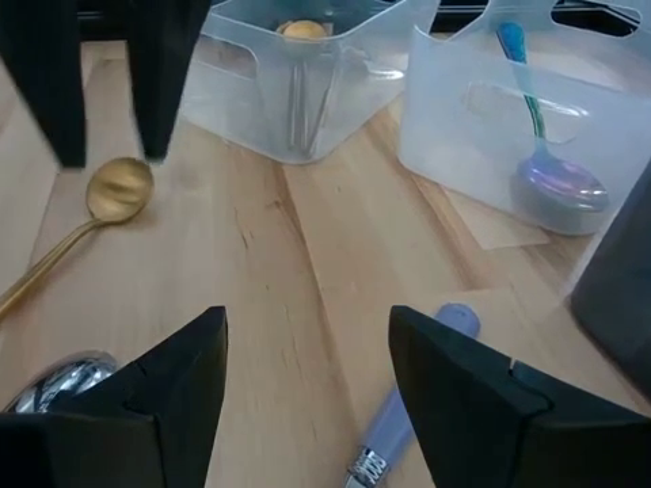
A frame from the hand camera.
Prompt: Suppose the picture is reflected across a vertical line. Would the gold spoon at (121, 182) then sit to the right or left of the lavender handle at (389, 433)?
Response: right

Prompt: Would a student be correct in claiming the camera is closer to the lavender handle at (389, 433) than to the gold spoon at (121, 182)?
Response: yes

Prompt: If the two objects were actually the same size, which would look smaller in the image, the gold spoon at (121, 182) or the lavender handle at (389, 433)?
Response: the gold spoon

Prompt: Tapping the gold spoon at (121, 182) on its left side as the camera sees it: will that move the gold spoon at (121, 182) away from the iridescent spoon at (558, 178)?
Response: no

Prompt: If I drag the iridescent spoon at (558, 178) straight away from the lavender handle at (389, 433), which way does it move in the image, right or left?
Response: right

